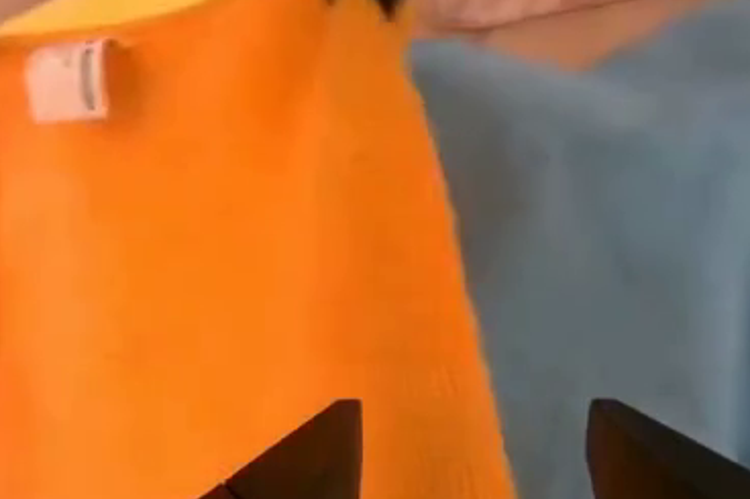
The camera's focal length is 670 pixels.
Q1. What lateral offset do the fingertips have to make up to be aligned with the blue towel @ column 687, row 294, in mm? A rough figure will do. Reply in plain English.
A1. It comes to 59mm right.

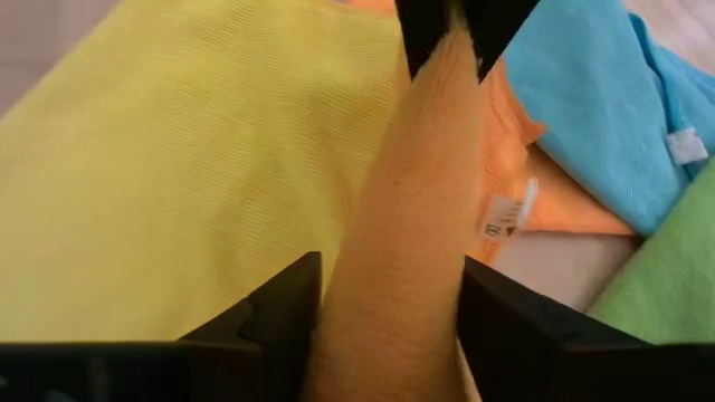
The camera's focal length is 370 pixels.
Q2. What lateral offset do the fingertips have to make up to be aligned with the green towel @ column 656, row 303, in mm? A rough figure will do. Reply in plain English.
A2. It comes to 140mm right.

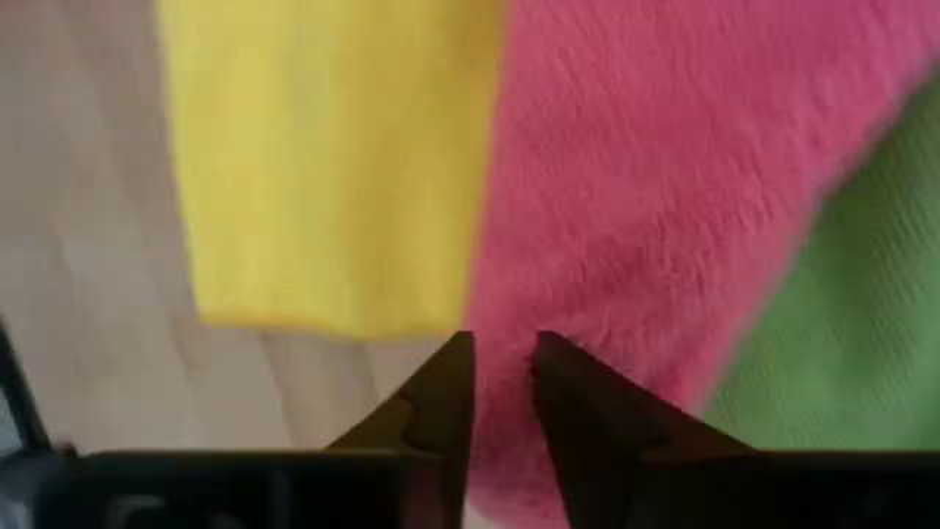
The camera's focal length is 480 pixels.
Q3. What lateral offset do the fingertips have to make up to be aligned with the green towel @ column 830, row 387, in mm? A rough figure will do. Reply in plain English.
A3. It comes to 94mm right.

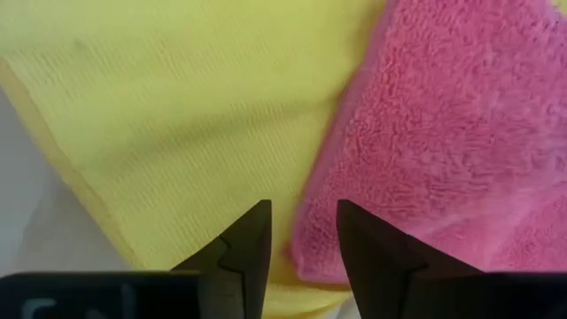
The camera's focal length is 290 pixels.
Q4. What lateral offset do the fingertips have to make up to be aligned with the yellow towel @ column 174, row 93, in mm? A rough figure will do. Reply in plain English.
A4. It comes to 50mm left.

